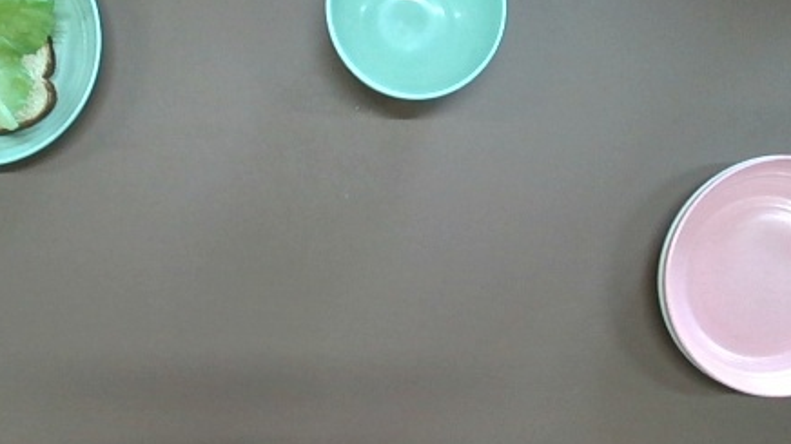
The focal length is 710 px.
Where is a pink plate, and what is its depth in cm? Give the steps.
Pixel: (773, 278)
Endpoints: (769, 156), (769, 395)
Span in the image = 395 − 156 = 239 px
True span ≈ 19.7 cm
Depth = focal length × true span / span in the image = 710 × 19.7 / 239 = 58.5 cm
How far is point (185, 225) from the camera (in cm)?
58.0
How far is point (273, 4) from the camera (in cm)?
56.7
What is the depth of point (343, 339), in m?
0.59
